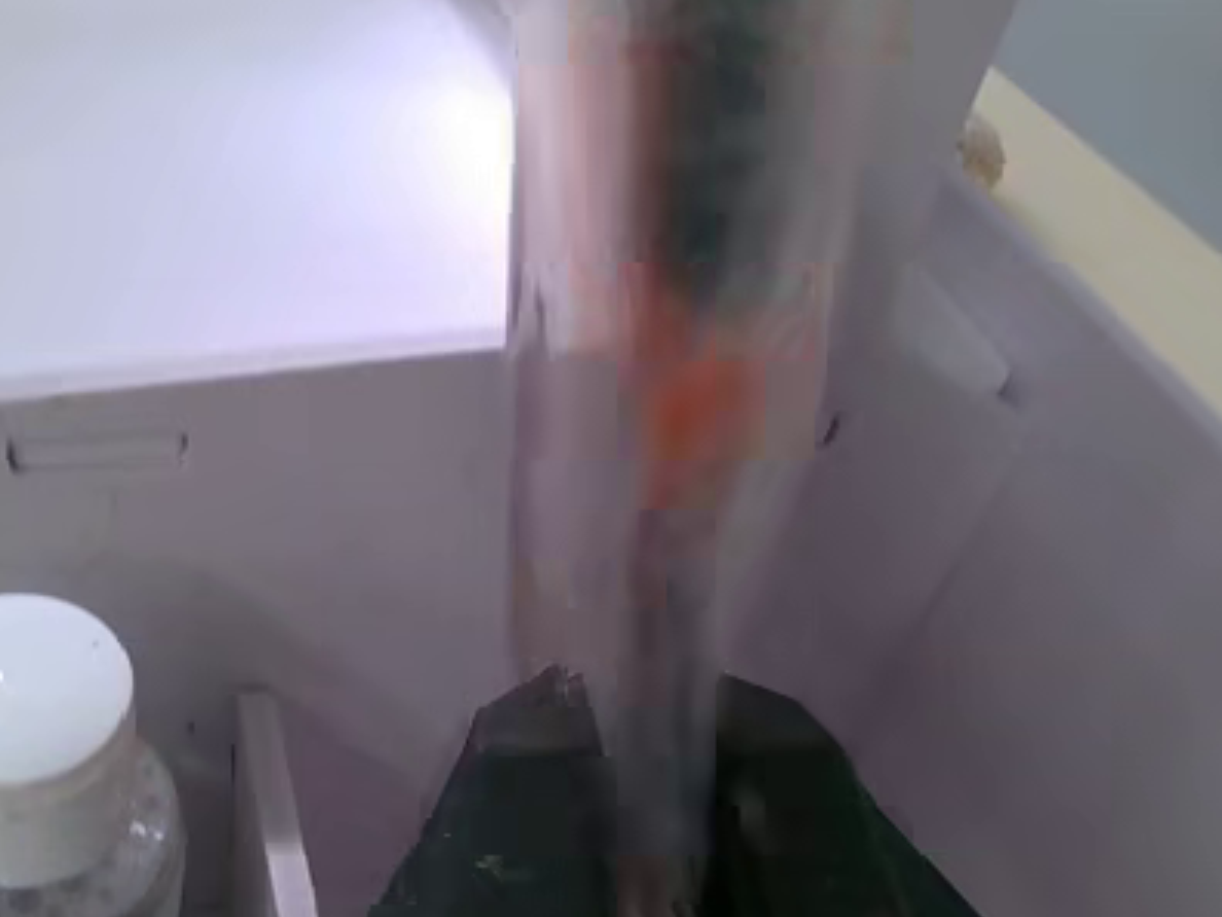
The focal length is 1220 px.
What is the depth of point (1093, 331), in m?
0.176
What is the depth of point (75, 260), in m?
0.146
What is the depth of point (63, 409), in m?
0.132
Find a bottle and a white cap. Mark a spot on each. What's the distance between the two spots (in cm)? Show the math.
Bottle: pixel (35, 825), depth ≈ 11.8 cm
White cap: pixel (7, 686), depth ≈ 11.8 cm
Offset in the image plane ≈ 1.4 cm
Depth offset = 11.8 - 11.8 = 0.0 cm
Total distance = √(offset in the image plane² + depth offset²) = √(1.4² + 0.0²) = 1.4 cm
